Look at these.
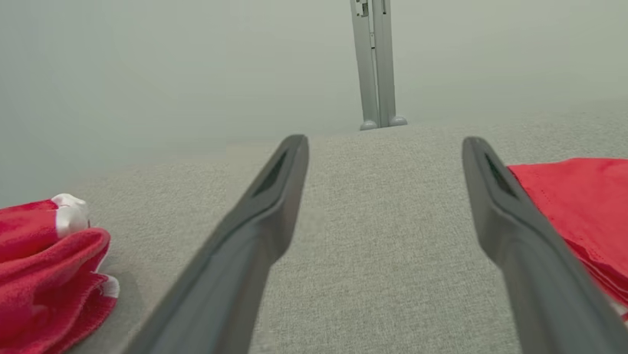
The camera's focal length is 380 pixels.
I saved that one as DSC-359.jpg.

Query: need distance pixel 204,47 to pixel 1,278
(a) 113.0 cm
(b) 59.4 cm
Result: (b)
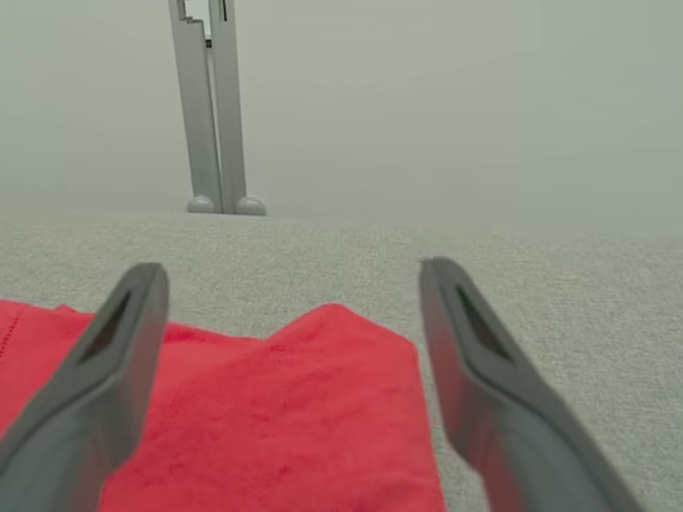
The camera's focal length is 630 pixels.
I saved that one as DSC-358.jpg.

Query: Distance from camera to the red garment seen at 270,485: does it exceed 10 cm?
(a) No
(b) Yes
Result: (b)
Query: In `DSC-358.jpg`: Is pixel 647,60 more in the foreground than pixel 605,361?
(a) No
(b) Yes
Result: (a)
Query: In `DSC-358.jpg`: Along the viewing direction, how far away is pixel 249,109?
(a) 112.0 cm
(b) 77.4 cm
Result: (b)
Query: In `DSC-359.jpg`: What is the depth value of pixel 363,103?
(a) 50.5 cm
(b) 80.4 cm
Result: (b)
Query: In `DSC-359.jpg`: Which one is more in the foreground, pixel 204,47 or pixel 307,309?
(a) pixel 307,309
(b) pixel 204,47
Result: (a)
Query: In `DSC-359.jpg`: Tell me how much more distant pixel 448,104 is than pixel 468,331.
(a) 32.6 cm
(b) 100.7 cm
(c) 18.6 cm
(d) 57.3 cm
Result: (d)
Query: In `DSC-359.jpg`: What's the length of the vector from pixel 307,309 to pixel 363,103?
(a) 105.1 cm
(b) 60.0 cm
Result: (b)
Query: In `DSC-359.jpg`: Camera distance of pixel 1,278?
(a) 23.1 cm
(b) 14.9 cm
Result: (a)
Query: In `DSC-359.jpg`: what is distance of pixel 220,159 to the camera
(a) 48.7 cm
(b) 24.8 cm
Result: (a)
